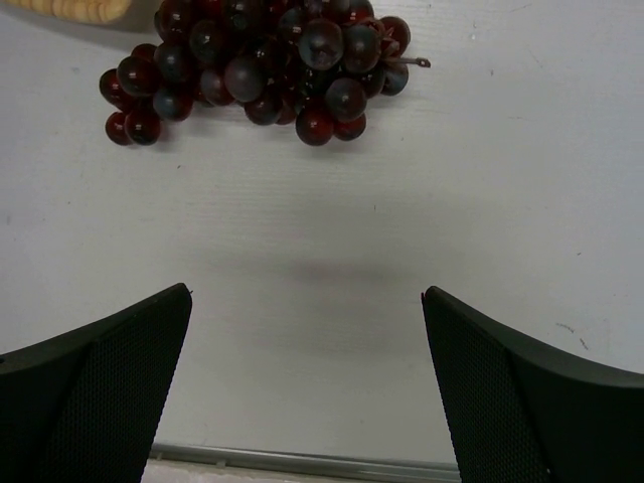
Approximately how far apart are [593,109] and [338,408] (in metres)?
0.279

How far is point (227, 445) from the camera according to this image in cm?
34.5

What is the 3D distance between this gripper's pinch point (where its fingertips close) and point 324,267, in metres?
0.132

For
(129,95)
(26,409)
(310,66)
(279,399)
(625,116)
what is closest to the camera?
(26,409)

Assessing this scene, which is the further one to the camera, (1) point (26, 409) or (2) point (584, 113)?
(2) point (584, 113)

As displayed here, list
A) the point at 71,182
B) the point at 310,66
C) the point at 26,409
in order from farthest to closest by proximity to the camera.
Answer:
the point at 71,182 > the point at 310,66 > the point at 26,409

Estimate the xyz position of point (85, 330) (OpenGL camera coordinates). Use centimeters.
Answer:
(-5.9, -2.1, -9.7)

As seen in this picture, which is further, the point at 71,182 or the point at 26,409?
the point at 71,182

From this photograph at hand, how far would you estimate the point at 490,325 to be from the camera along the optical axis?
10.3 cm

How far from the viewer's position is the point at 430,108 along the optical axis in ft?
0.792

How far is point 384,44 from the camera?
0.184 m

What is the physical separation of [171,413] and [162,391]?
9.62 inches

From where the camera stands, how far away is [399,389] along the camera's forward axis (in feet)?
1.035

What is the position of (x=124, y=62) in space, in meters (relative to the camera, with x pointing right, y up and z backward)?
(-0.101, 0.094, -0.199)

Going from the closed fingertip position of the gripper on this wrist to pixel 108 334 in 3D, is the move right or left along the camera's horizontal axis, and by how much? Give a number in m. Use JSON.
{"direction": "left", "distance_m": 0.045}

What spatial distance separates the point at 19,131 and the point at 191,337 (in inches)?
7.23

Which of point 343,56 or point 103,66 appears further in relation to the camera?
point 103,66

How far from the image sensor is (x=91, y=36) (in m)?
0.235

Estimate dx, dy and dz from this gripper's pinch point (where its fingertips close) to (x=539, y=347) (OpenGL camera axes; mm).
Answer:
(56, -6, 60)

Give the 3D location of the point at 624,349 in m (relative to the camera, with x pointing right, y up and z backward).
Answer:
(0.227, -0.077, -0.293)

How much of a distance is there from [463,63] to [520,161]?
71 mm

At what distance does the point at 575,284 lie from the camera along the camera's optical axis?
27.7 centimetres

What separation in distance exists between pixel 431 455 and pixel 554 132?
0.274 m

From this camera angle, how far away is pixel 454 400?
0.378 ft

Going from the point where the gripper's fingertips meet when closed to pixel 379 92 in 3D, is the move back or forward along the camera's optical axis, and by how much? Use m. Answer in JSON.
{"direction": "forward", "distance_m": 0.051}

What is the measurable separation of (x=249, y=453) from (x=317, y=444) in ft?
0.206

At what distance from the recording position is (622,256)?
0.880 feet
